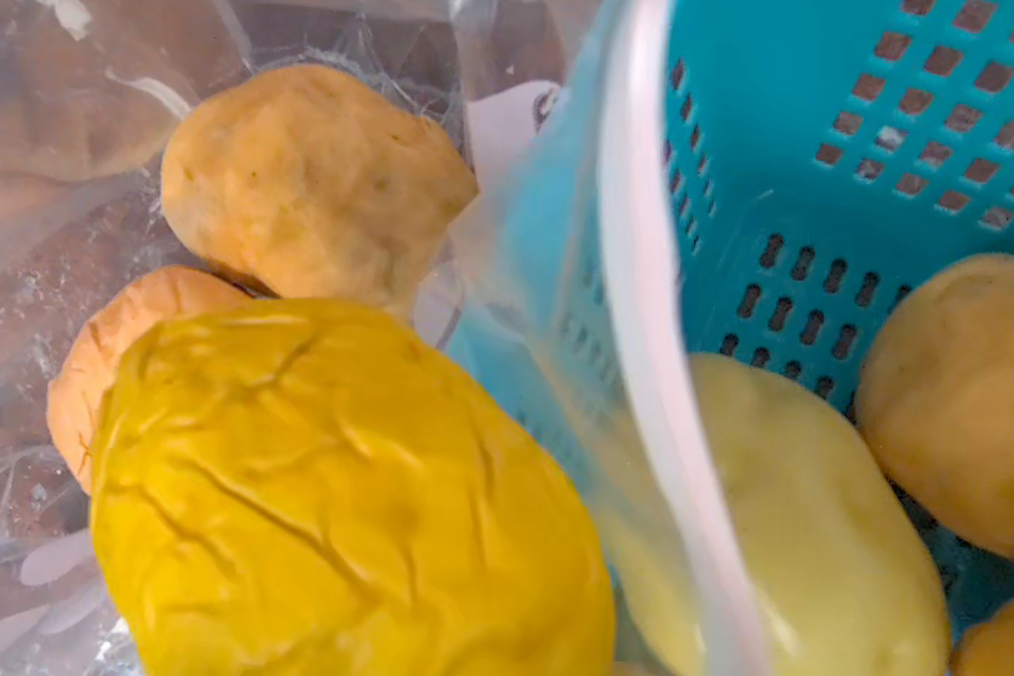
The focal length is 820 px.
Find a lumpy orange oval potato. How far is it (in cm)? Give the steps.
Position in the image: (319, 187)
Edges: (187, 117), (434, 255)
Apparent span = √((434 − 187)² + (255 − 117)²) = 283 px
True span ≈ 7.8 cm
Depth = focal length × true span ÷ apparent span = 820 × 7.8 ÷ 283 = 22.6 cm
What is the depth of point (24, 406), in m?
0.297
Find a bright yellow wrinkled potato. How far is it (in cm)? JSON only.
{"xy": [343, 536], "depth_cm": 9.2}
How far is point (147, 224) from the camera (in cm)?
29.4
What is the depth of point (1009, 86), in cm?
17.4
